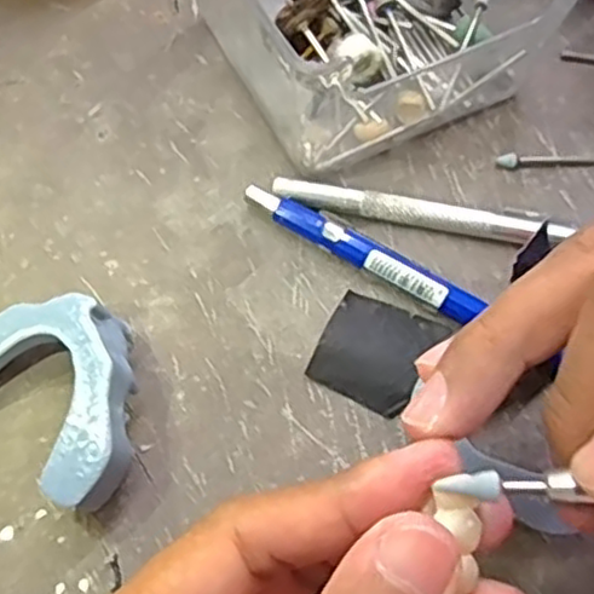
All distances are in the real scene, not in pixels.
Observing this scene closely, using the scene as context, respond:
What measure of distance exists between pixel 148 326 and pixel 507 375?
0.12 meters

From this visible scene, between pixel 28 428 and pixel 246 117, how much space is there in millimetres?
124

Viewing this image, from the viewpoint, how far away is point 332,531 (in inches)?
5.85

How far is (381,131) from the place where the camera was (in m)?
0.25

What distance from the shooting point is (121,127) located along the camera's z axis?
26.3cm

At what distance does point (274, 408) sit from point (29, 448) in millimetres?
70

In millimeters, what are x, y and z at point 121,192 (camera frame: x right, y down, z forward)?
(-58, -34, 253)

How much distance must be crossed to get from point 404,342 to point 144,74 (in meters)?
0.13

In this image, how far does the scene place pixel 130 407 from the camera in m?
0.22

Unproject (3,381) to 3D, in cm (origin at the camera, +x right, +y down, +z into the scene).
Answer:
(-8.7, 2.5, 22.6)

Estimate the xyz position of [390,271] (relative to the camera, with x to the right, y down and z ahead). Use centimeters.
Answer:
(2.7, -0.7, 23.5)

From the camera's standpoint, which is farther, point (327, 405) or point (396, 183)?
point (396, 183)

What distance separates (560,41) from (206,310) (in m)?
0.16

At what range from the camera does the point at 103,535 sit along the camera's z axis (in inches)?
8.18

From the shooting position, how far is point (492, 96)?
26.7cm

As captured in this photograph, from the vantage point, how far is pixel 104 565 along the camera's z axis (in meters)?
0.20

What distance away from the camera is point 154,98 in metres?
0.27

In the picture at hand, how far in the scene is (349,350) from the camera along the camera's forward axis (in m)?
0.23

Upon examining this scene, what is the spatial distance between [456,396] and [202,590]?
0.201 ft
